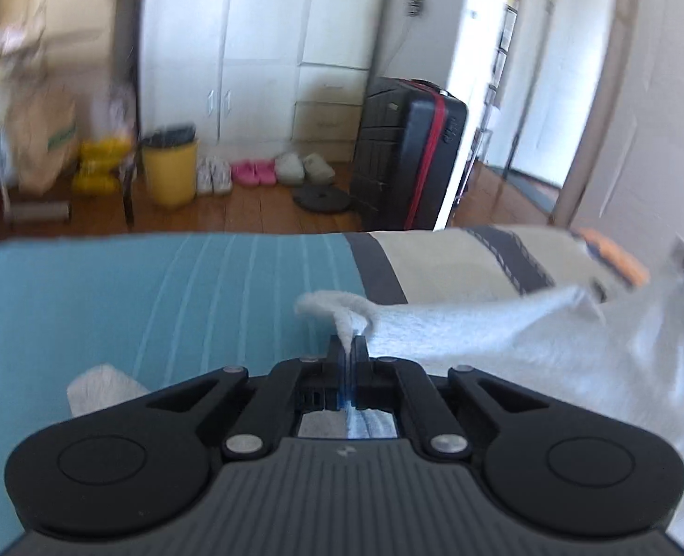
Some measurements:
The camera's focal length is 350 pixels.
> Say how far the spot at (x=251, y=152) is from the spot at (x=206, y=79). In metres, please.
Roughly 0.414 metres in a straight line.
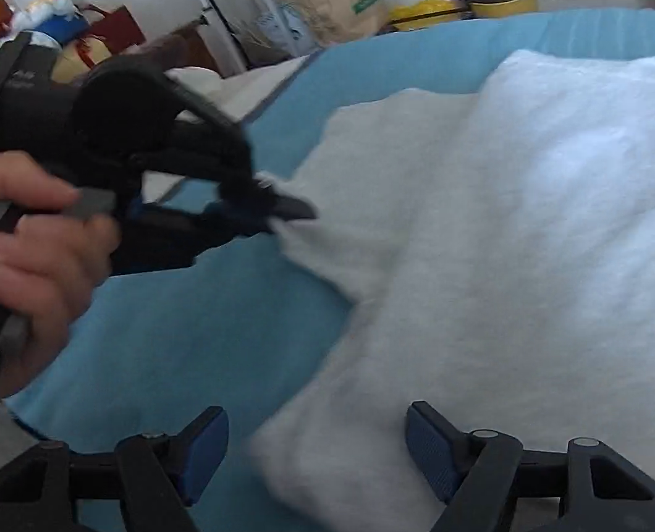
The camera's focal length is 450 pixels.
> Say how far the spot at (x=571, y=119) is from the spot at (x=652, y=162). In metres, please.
Roughly 0.052 metres in a straight line.
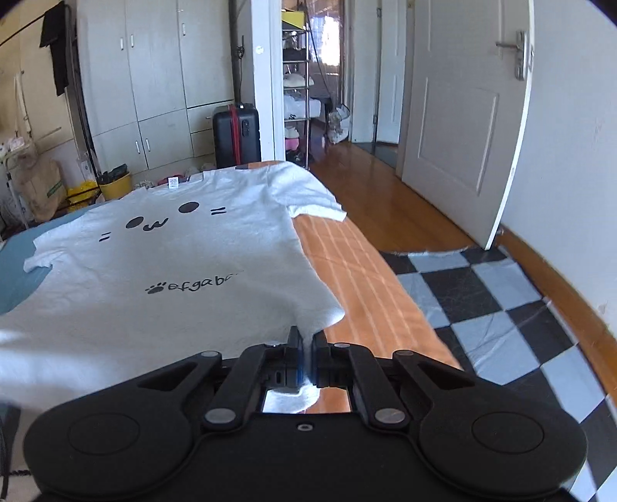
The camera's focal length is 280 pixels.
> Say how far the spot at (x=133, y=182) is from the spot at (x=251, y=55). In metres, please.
Roughly 1.187 metres in a straight line.
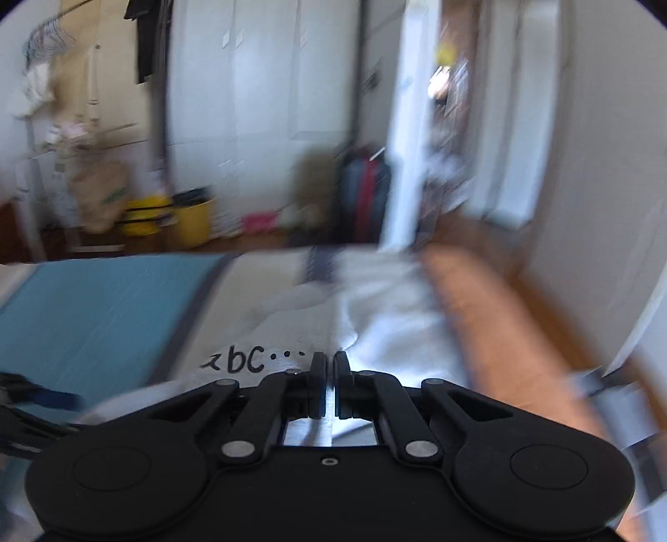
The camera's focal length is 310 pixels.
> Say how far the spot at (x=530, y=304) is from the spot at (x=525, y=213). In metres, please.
Roughly 1.333 metres in a straight line.
